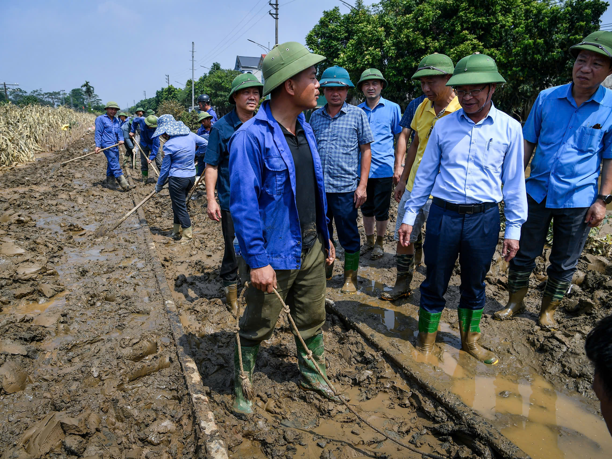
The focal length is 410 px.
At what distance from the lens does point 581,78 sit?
3335mm

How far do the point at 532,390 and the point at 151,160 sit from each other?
9.77 metres

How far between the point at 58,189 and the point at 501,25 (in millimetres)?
14962

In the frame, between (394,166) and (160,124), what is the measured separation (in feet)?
12.8

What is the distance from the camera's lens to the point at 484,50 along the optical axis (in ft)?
47.6

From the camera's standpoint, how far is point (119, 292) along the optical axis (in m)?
4.98

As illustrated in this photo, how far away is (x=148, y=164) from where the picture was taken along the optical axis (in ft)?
42.4

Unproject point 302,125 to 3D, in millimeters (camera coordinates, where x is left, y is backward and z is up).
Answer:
(21, -2768, 695)

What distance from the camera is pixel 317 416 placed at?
9.45ft

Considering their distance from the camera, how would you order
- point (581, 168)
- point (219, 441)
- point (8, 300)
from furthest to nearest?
point (8, 300), point (581, 168), point (219, 441)

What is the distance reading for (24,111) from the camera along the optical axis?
18759 millimetres

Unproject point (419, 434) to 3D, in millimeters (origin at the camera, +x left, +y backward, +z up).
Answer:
(-731, -2672, -1325)

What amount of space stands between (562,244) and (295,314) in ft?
8.24

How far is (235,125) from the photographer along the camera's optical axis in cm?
410

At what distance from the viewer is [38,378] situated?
3.34 meters

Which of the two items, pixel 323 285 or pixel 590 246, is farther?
pixel 590 246

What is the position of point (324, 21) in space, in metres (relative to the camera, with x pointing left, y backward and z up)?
(-1.03, -22.90, 11.50)

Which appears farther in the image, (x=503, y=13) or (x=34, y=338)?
(x=503, y=13)

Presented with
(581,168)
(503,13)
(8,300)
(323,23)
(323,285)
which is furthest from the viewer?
(323,23)

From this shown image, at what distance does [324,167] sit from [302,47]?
1.94m

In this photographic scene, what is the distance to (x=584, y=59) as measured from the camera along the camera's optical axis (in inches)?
131

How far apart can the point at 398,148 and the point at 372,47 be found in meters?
14.2

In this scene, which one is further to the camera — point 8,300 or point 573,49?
point 8,300
